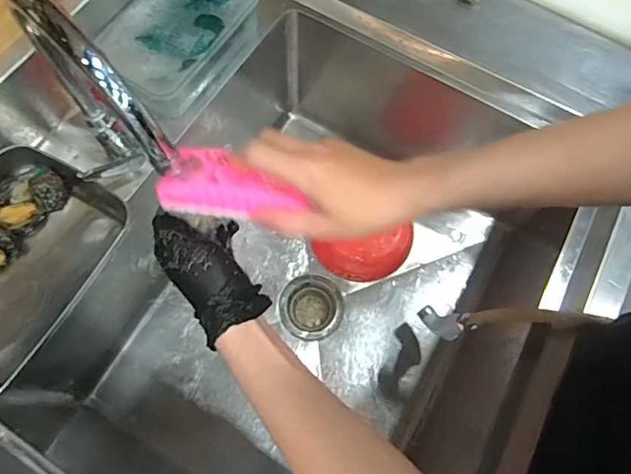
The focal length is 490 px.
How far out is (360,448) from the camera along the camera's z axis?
377 millimetres

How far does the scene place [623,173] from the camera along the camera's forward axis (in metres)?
0.350

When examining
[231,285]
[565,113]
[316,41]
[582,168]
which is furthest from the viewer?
[316,41]

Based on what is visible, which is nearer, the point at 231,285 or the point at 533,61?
the point at 231,285

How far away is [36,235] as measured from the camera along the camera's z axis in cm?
61.5

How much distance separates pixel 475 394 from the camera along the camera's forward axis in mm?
867

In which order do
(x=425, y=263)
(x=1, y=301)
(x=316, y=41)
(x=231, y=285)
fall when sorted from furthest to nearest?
1. (x=425, y=263)
2. (x=316, y=41)
3. (x=1, y=301)
4. (x=231, y=285)

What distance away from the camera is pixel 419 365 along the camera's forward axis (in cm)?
87.8

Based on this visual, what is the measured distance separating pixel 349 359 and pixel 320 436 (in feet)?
1.693

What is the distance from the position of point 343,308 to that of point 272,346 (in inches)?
19.47

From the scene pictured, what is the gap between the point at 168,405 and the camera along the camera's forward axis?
91.4 cm

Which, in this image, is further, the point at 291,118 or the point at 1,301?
the point at 291,118

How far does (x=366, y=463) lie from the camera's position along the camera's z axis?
370mm

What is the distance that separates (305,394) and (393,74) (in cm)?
58.3

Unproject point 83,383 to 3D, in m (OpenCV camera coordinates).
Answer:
(-0.393, 0.245, 0.872)

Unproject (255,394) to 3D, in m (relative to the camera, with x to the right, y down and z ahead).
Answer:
(-0.044, 0.116, 0.384)

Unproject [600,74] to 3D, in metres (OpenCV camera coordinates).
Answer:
(0.423, -0.241, 0.704)

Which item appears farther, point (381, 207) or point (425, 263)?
point (425, 263)

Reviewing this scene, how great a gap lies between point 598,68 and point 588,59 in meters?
0.021

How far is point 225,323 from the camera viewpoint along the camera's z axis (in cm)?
39.6

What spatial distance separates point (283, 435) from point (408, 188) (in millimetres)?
201

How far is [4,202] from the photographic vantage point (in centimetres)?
60.6

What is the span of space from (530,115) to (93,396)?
80.7 centimetres
